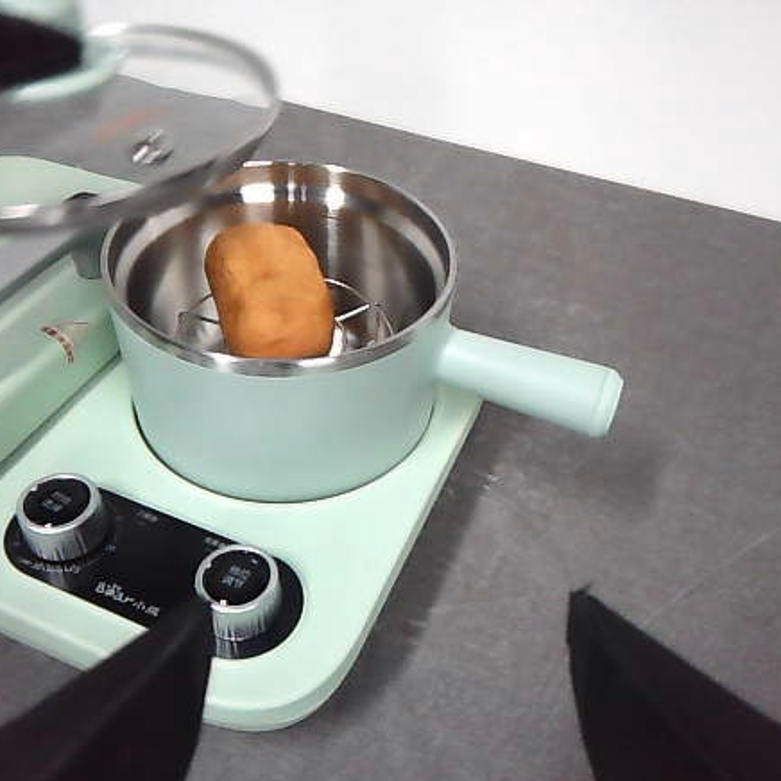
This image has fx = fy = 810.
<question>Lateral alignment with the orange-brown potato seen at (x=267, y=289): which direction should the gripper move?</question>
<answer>left</answer>
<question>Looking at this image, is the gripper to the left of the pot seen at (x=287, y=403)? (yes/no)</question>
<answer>No.</answer>
